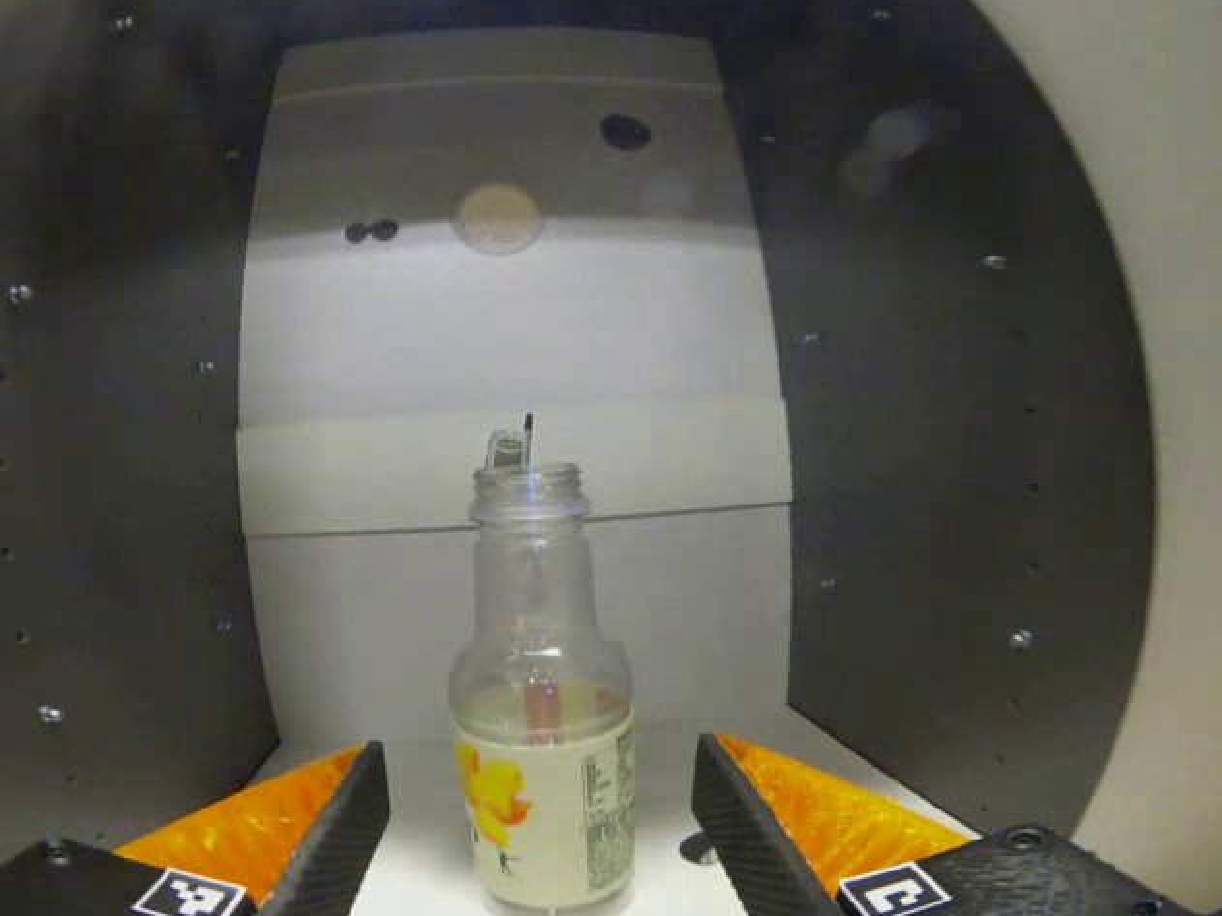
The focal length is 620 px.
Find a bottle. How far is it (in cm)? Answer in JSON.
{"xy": [545, 686], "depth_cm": 18.5}
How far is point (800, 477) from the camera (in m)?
0.406
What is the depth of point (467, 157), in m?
0.397
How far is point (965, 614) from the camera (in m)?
0.250
